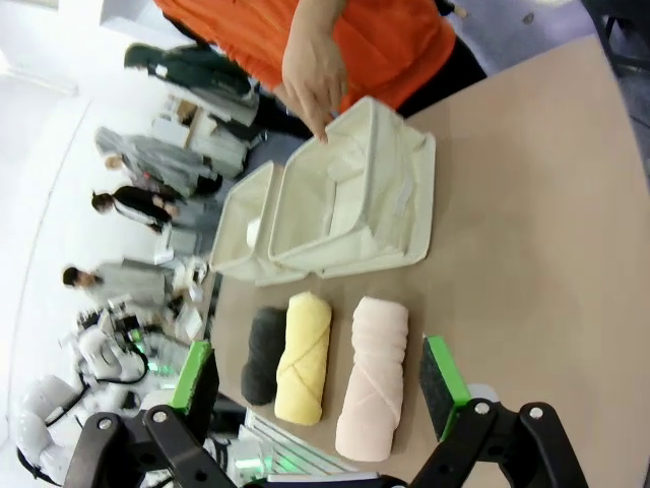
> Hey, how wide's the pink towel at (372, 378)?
Around 7 centimetres.
